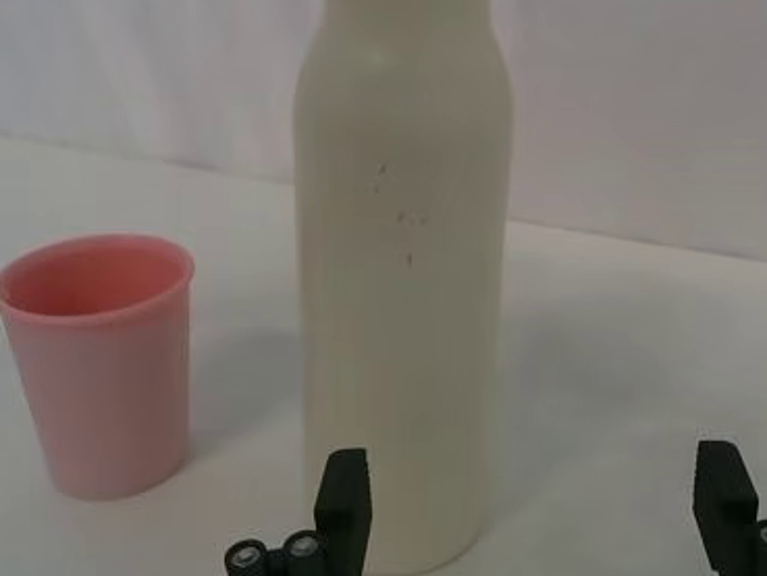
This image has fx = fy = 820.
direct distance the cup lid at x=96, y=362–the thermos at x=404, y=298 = 11.8 cm
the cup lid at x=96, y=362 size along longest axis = 10.1 cm
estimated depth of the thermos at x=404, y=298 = 24.1 cm
